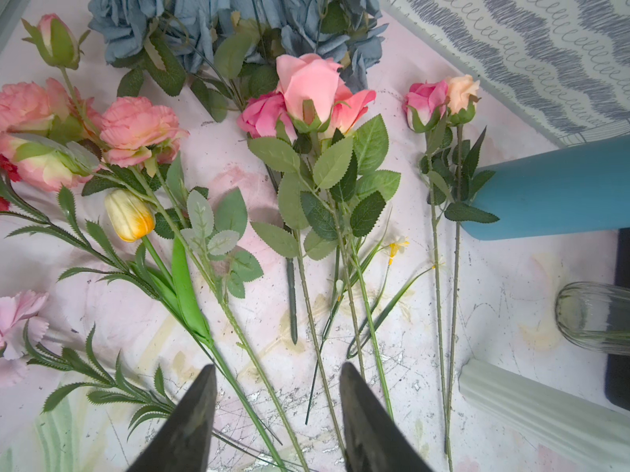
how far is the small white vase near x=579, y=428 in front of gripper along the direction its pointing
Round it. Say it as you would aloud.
Eight centimetres
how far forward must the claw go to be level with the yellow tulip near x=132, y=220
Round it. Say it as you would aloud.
Fourteen centimetres
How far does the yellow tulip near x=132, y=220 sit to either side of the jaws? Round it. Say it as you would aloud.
Left by twelve centimetres
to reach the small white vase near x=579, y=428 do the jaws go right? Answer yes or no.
Yes
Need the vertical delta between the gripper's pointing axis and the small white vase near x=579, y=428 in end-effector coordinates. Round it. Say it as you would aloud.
Down by nineteen centimetres
